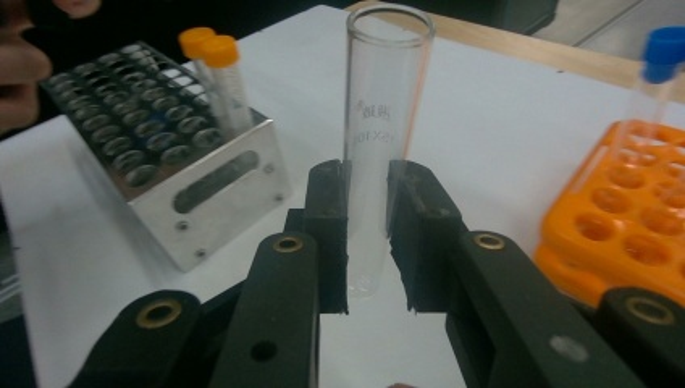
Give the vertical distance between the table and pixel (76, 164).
Its height is 0.0in.
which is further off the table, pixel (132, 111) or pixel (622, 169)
Pixel (132, 111) is higher.
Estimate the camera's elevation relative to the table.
The camera is at 8.0in.
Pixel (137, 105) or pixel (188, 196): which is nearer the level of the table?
Pixel (188, 196) is lower.
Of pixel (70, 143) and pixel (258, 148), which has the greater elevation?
It's pixel (258, 148).
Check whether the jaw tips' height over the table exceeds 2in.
Yes
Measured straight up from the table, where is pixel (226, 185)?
It's 1.6in up.
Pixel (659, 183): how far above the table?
It's 2.0in up.
